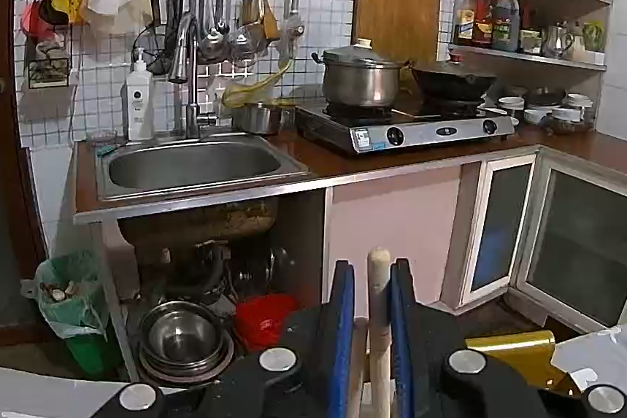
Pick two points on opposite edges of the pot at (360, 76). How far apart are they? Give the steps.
Actual size ≈ 22.4 cm
Edges: (325, 72), (399, 74)
Size in pixels = √((399 - 325)² + (74 - 72)²) = 74 px
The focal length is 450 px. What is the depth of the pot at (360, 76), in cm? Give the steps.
Depth = focal length × actual size / size in pixels = 450 × 22.4 / 74 = 136.2 cm
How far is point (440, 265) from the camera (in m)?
1.577
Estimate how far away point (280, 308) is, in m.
1.311
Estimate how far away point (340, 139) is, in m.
1.246
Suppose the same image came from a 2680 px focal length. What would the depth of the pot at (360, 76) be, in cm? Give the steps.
Depth = focal length × actual size / size in pixels = 2680 × 22.4 / 74 = 811.2 cm
